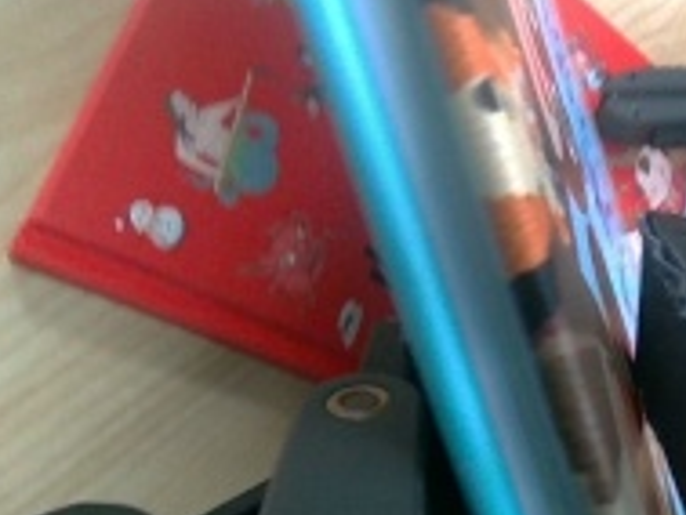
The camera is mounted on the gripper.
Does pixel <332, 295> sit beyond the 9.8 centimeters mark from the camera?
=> yes
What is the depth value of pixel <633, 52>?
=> 31.4 centimeters
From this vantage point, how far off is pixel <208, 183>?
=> 21.3 centimeters
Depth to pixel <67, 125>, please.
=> 20.9 centimeters
